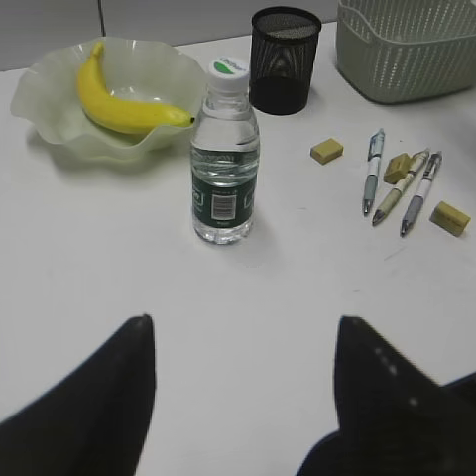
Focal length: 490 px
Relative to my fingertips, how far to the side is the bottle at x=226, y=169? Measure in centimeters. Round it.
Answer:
Left 1 cm
